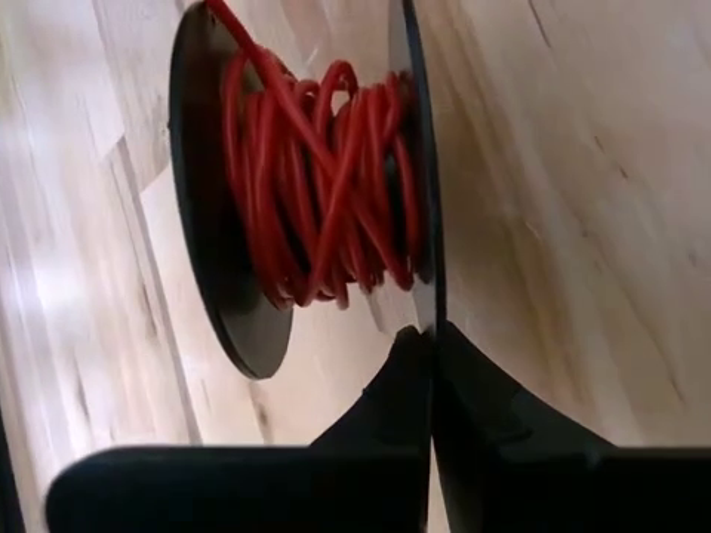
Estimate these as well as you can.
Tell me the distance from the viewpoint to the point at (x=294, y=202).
9.3 cm

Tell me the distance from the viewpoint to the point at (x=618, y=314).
9.4 cm

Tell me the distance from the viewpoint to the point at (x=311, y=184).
9.4 cm

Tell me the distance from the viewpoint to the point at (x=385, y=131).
9.0 cm

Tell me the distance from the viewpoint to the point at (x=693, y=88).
8.1 cm

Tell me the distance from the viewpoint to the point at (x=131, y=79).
22.7 cm

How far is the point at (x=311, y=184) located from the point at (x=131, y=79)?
17.7 cm

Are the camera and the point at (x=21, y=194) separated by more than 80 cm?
no

